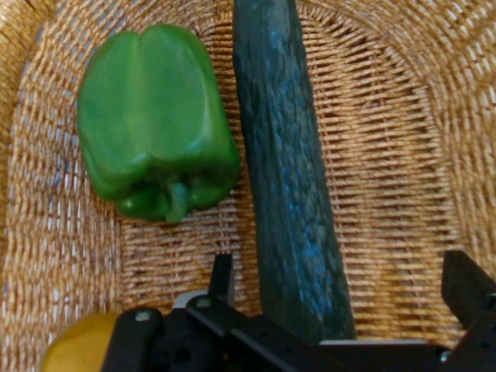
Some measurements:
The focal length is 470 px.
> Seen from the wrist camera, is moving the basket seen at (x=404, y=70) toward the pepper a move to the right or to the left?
Left.
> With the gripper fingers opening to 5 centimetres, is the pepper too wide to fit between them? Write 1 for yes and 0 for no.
1
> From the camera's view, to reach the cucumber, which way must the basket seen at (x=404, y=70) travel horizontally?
Left.
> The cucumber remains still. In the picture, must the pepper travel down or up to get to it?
Down.
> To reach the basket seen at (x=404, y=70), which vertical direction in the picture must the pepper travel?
Up.
